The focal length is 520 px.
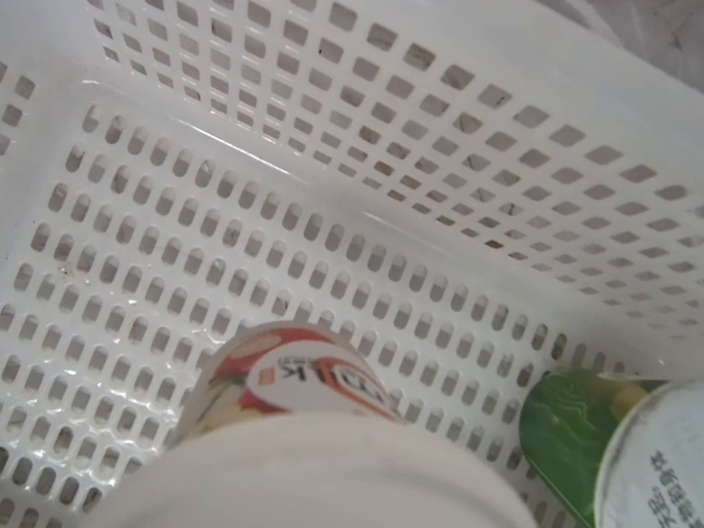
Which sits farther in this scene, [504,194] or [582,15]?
[582,15]

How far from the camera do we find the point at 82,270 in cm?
19.4

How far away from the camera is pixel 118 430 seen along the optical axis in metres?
0.197

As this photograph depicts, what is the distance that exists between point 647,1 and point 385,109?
15.8cm

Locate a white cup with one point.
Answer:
(303,512)

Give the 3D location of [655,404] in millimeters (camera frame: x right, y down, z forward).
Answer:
(85, 37, 155)

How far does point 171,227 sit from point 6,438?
0.098 metres

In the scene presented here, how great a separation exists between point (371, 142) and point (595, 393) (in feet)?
0.362

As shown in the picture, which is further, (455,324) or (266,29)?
(455,324)

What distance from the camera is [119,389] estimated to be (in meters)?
0.196

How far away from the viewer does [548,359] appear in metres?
0.224

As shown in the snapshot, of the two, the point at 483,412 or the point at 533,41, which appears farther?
the point at 483,412

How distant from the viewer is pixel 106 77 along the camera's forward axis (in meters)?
0.189

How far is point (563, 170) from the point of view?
0.152 m

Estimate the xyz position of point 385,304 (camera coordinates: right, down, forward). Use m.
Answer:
(0.013, 0.015, 0.214)

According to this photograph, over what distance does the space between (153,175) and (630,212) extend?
0.534 ft

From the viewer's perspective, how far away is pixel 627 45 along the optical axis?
0.236m

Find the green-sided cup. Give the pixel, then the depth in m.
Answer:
(554,442), 0.191 m

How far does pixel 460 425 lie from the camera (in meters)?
0.220
